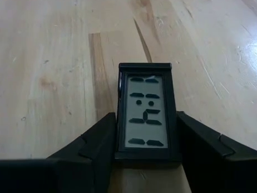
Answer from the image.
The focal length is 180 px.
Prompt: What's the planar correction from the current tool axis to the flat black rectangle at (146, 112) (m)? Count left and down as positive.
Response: [+0.002, -0.009]

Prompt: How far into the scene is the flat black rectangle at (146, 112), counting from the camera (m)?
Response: 0.102

